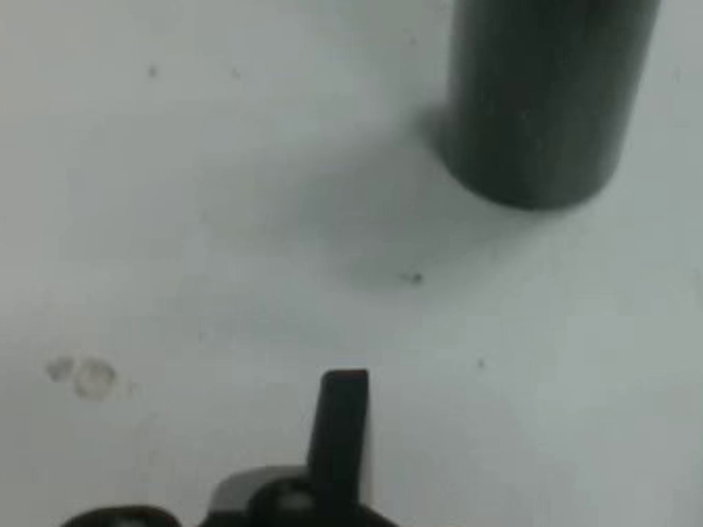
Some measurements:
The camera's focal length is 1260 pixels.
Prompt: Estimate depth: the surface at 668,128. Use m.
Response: It's roughly 0.45m from the lens.

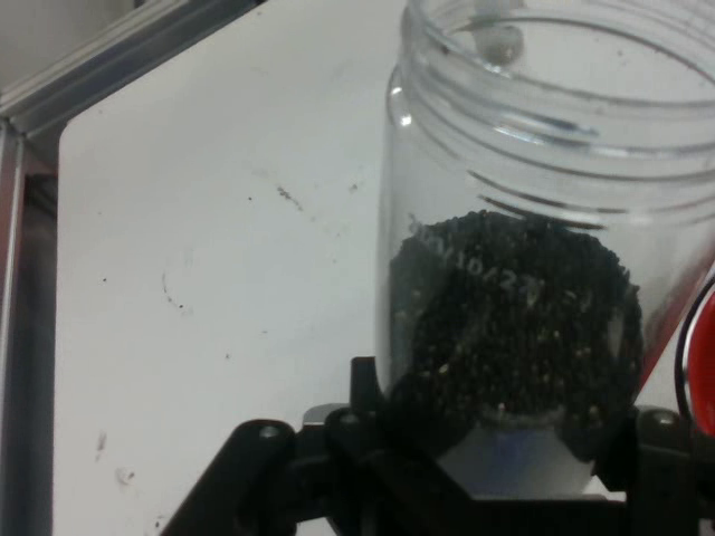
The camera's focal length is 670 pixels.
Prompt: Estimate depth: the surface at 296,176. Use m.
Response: It's roughly 0.53m from the lens.

